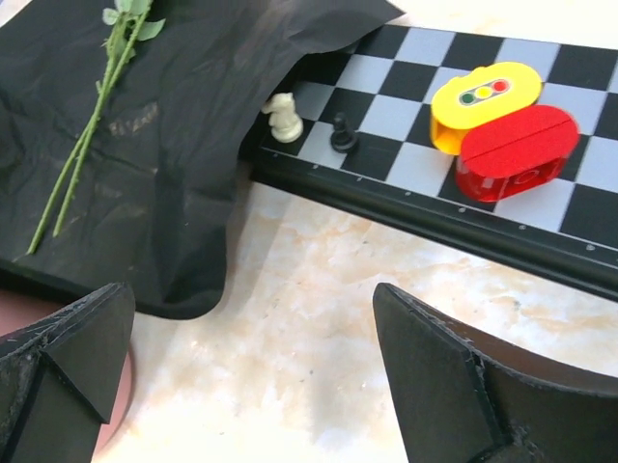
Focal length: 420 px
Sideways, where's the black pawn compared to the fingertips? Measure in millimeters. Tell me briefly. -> Approximately 65 mm right.
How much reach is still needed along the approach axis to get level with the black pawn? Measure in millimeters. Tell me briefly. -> About 171 mm, forward only.
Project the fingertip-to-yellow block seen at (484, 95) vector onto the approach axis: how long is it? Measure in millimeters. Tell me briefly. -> Roughly 152 mm ahead of the tips.
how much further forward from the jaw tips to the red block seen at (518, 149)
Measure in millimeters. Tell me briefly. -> Still 112 mm.
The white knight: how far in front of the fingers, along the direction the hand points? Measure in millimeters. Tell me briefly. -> About 191 mm along the axis.
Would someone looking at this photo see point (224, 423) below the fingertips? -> Yep.
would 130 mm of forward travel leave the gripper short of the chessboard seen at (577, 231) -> nope
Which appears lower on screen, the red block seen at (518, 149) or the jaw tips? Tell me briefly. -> The jaw tips are lower in the image.
